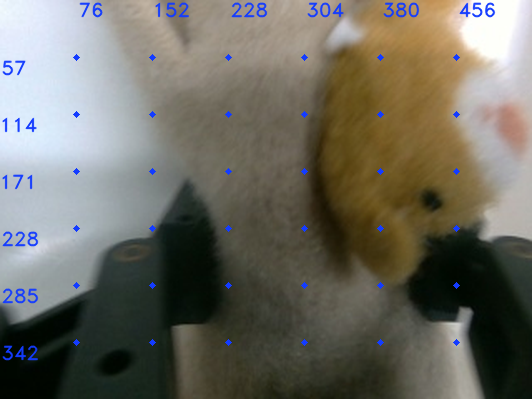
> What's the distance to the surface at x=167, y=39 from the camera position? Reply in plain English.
From where the picture was taken, the surface at x=167, y=39 is about 8.2 cm away.
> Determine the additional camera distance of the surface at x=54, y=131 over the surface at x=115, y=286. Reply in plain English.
Relative to the surface at x=115, y=286, the surface at x=54, y=131 is further back by 3.1 cm.
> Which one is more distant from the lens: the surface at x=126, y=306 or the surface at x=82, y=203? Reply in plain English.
Of the surface at x=126, y=306 and the surface at x=82, y=203, the one farther from the camera is the surface at x=82, y=203.
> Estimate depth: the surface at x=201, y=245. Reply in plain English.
The surface at x=201, y=245 lies at roughly 8.1 cm from the camera.
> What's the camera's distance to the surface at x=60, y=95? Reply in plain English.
The distance between the lens and the surface at x=60, y=95 is 9.5 cm.
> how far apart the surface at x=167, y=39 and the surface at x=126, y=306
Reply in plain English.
The surface at x=167, y=39 and the surface at x=126, y=306 are 5.8 cm apart.
